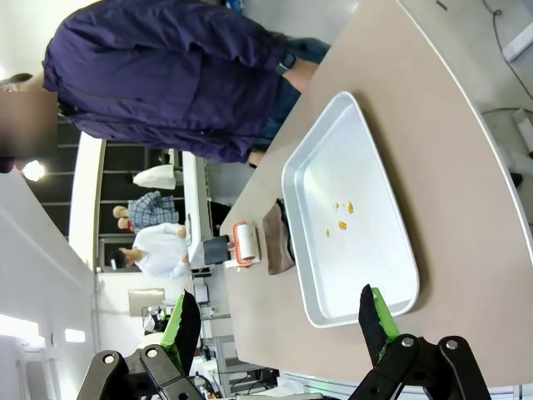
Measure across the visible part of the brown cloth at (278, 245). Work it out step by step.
True span ~ 17.3 cm
Edge pixels: (274, 204), (282, 272)
Span in pixels = sqrt((282 - 274)**2 + (272 - 204)**2) = 68 px
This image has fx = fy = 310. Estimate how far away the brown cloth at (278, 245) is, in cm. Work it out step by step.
Depth = focal length * true span / span in pixels = 310 * 17.3 / 68 = 78.9 cm
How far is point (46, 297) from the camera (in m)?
2.875
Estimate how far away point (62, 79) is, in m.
0.622
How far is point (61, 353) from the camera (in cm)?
294.4
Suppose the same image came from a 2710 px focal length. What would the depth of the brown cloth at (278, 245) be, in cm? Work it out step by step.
Depth = focal length * true span / span in pixels = 2710 * 17.3 / 68 = 689.5 cm
